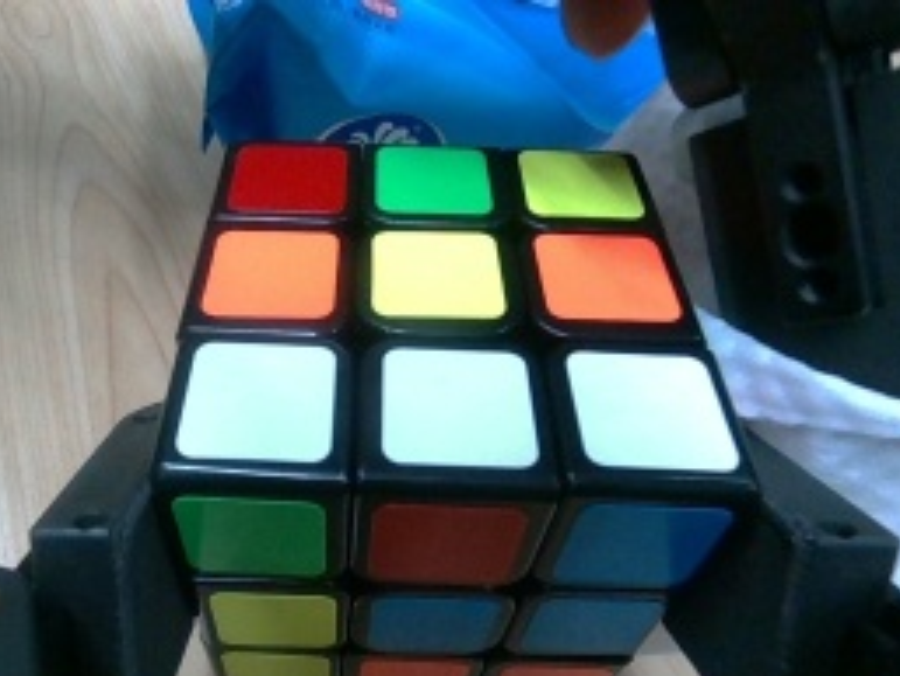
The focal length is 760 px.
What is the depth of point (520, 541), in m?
0.074
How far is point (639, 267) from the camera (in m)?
0.083
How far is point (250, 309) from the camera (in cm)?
7.8
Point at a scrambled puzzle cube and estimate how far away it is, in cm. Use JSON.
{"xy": [453, 464], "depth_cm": 6.9}
